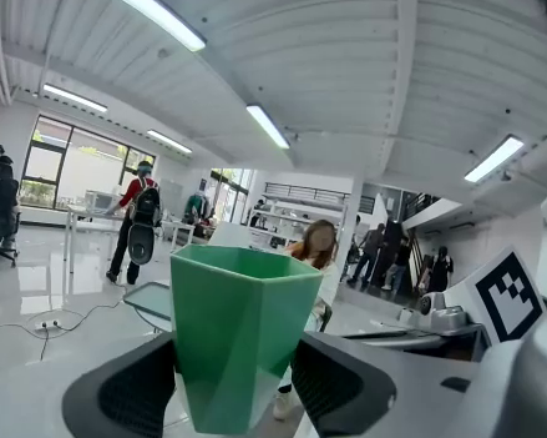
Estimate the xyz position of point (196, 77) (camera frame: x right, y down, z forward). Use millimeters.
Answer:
(-970, -2022, 2206)

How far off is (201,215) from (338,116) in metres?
4.25

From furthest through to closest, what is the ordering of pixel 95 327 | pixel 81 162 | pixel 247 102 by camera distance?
pixel 81 162 > pixel 247 102 > pixel 95 327

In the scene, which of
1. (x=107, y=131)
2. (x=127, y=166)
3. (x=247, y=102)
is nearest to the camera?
(x=247, y=102)

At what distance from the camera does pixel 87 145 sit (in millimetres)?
3003

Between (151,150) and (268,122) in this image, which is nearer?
(268,122)

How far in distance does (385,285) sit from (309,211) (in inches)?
113.30

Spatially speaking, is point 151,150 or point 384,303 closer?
point 384,303

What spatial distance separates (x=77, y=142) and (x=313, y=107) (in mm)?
4943

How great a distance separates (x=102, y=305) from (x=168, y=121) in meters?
3.58

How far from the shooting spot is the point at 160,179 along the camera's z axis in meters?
4.72

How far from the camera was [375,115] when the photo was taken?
241.9cm

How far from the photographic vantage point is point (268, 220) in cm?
433.0

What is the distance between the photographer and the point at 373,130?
9.032 feet

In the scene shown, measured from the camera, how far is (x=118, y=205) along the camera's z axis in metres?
1.88

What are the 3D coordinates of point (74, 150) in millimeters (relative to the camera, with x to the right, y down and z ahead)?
(-4379, -1786, 2734)

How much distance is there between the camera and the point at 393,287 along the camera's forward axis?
4531 mm

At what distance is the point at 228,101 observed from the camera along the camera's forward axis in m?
2.74

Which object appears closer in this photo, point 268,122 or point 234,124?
point 268,122

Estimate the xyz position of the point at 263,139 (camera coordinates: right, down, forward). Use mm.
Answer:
(-168, -1681, 3879)

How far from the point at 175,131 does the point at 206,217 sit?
2576 mm

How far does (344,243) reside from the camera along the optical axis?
399.5 cm

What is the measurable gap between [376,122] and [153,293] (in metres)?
3.27
